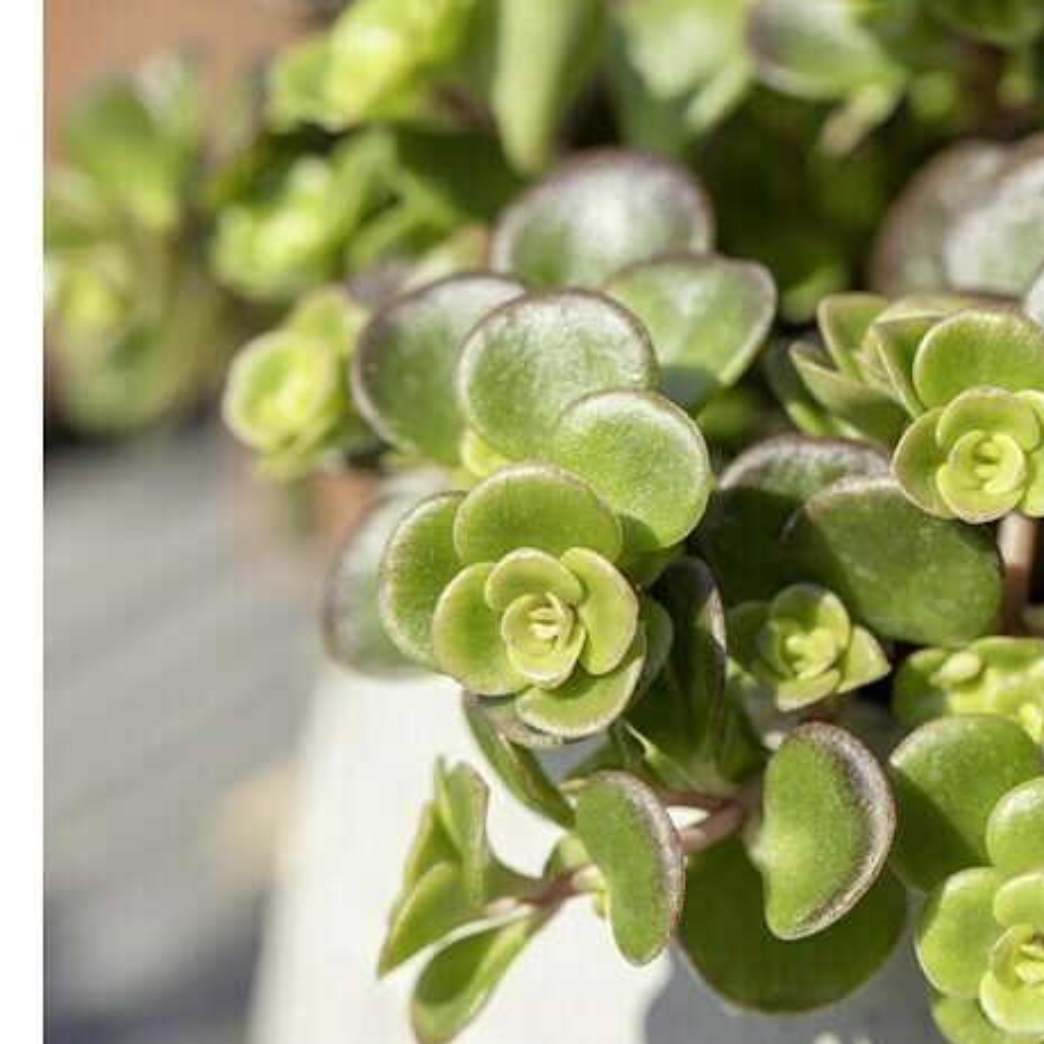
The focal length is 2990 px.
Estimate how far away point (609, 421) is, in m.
0.285
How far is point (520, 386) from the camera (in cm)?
30.0
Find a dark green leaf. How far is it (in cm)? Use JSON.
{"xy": [770, 958], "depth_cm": 31.2}
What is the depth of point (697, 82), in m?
0.378
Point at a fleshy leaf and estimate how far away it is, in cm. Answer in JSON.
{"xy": [539, 46], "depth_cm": 36.6}
